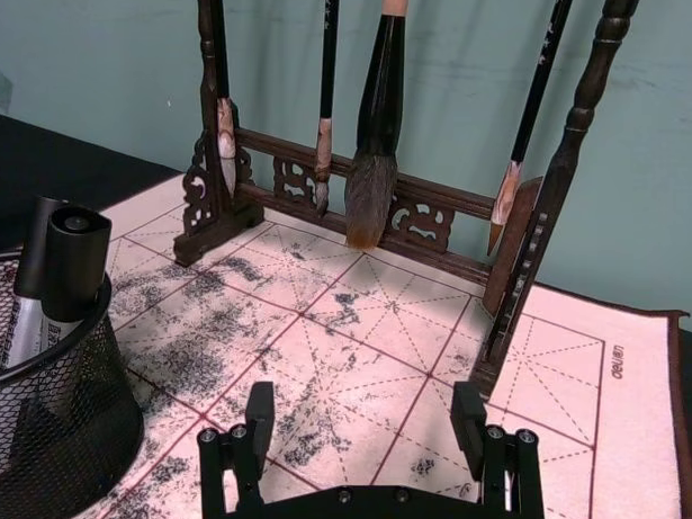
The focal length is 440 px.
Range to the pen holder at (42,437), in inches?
Around 6.8 in.
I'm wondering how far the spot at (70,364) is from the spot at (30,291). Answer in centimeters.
Around 4.4 cm.
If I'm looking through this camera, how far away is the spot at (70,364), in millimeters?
Around 170 mm.
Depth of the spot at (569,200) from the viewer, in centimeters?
Around 34.5 cm.
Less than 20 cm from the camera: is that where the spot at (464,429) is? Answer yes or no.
Yes.
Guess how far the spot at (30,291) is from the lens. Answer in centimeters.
Around 18.8 cm.
